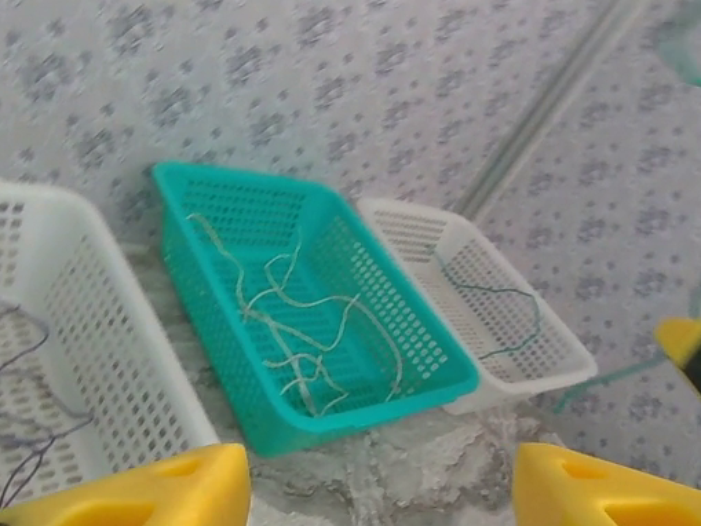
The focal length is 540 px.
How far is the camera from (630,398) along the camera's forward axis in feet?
2.442

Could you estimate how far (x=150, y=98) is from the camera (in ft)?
1.801

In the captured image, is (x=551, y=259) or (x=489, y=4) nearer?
(x=489, y=4)

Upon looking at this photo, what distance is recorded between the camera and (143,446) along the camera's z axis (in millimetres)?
382

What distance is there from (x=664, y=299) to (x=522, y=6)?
1.437ft

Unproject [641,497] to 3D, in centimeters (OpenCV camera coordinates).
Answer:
(3.8, 3.1, 6.9)

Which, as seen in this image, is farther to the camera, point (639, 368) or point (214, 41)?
point (639, 368)

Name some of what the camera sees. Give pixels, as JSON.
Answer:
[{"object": "dark green strand", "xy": [513, 289]}]

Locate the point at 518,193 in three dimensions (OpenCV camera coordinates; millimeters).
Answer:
(280, -116, 891)

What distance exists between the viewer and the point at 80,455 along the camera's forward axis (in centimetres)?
40.7

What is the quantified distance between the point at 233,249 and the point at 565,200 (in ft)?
1.670

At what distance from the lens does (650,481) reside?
7.3 centimetres

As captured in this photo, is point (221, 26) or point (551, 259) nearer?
point (221, 26)

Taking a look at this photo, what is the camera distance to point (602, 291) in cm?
78.2

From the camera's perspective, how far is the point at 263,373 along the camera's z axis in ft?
1.390

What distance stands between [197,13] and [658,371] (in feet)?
2.342

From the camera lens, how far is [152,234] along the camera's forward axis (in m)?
0.647

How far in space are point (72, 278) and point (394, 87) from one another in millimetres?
442
